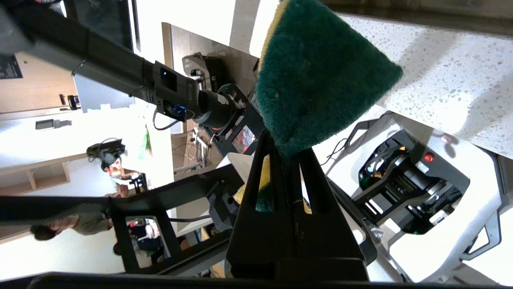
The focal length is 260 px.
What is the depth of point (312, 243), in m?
0.08
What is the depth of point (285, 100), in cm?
10.1
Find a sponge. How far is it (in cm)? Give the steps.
Pixel: (326, 74)
Edge pixels: (267, 128), (351, 27)
Span in pixels = √((351 - 267)² + (128 - 27)²) = 131 px
Actual span ≈ 5.0 cm
Distance = focal length × actual span / span in pixels = 260 × 5.0 / 131 = 9.9 cm
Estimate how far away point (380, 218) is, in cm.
86.2
